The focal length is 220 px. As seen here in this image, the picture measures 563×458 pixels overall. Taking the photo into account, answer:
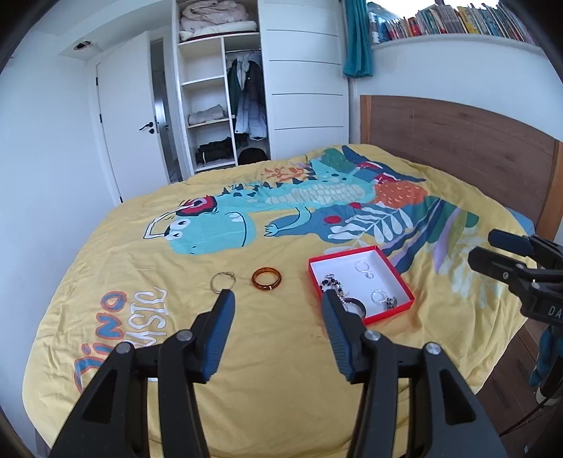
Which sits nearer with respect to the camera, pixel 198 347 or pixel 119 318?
pixel 198 347

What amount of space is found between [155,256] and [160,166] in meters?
1.455

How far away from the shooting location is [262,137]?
163.9 cm

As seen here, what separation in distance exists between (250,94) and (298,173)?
0.896m

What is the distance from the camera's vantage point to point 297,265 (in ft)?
1.912

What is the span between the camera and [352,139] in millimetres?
1744

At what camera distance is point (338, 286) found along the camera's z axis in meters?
0.503

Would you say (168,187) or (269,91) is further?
(269,91)

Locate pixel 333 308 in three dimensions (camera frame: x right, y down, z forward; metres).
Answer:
(0.026, 0.034, 0.098)

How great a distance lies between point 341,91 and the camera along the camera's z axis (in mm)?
1511

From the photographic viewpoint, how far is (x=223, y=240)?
706mm

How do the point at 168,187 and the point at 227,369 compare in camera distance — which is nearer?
the point at 227,369

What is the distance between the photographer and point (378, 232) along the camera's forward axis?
662mm

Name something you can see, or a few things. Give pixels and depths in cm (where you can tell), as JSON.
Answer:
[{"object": "wooden headboard", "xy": [457, 140]}, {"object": "open white wardrobe", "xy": [224, 105]}, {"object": "red box", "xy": [404, 287], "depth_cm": 44.3}, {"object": "thin gold hoop", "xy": [222, 282]}, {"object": "amber bangle", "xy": [266, 278]}, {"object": "bed", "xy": [175, 317], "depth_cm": 45.3}]

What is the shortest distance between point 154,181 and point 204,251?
1.620 metres

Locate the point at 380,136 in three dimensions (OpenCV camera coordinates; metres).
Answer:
(0.743, -0.737, 1.336)

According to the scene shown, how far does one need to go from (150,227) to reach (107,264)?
0.272m

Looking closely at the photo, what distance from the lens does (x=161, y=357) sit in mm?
61
